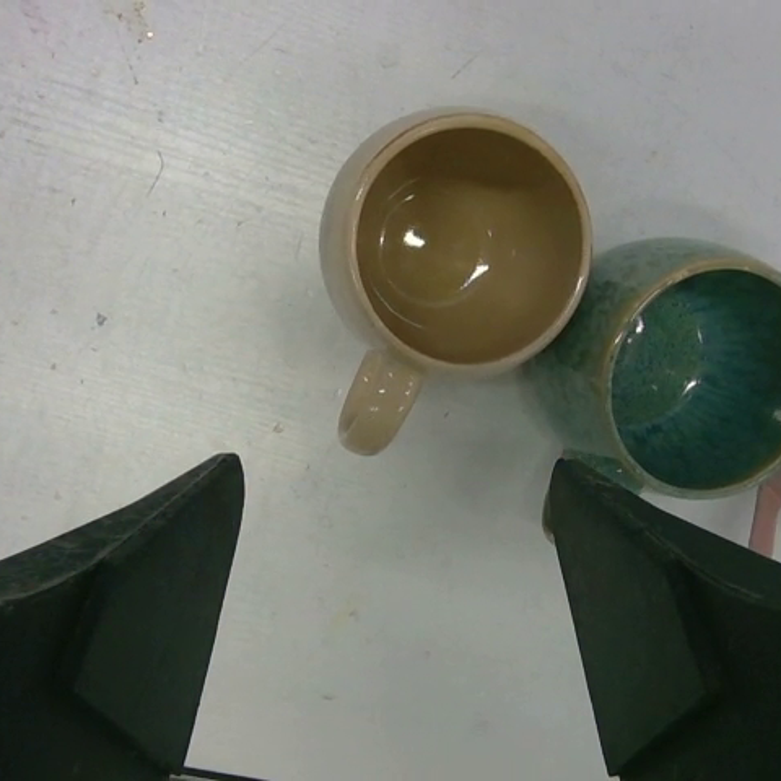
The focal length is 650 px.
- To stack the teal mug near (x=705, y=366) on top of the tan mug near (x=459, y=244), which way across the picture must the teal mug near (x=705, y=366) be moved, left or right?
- left
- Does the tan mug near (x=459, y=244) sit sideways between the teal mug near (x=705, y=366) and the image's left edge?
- yes
